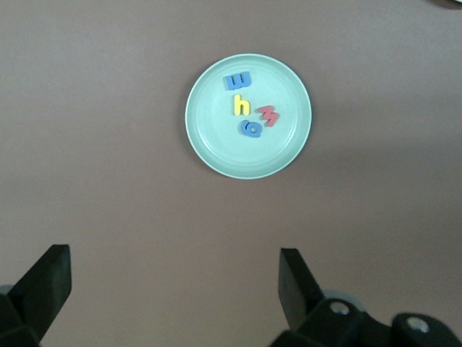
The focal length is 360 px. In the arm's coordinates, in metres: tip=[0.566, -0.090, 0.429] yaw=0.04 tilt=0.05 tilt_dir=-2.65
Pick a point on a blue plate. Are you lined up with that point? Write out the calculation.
Blue plate: at (244, 141)
Spot straight below the gripper: (202, 141)
Offset right in the image ~ 0.070 m
Offset up in the image ~ -0.003 m
Image right, in the arm's axes = (cos(yaw), sin(yaw)) = (cos(0.04), sin(0.04)) = (0.999, 0.040)
Image up, in the arm's axes = (-sin(yaw), cos(yaw)) = (-0.040, 0.999)
Move = offset right * image right + offset up * image up = 0.070 * (0.999, 0.040) + (-0.003) * (-0.040, 0.999) = (0.070, 0.000) m
Goal = tip + move = (0.566, -0.090) + (0.070, 0.000) = (0.636, -0.090) m
Length of the move = sqrt(0.070**2 + 0.000**2) = 0.070 m
Lined up (within 0.02 m)? 0.070 >= 0.02, so no
